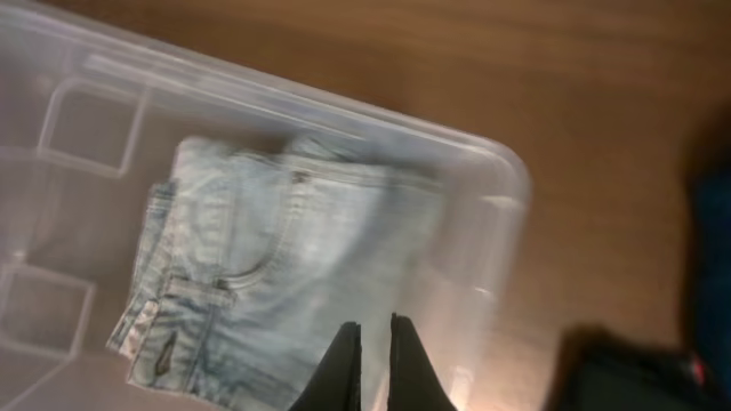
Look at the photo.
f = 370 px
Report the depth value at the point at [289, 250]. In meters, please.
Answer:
0.299 m
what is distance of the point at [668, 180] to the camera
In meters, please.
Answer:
0.372 m
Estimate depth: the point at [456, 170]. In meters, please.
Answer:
0.357 m
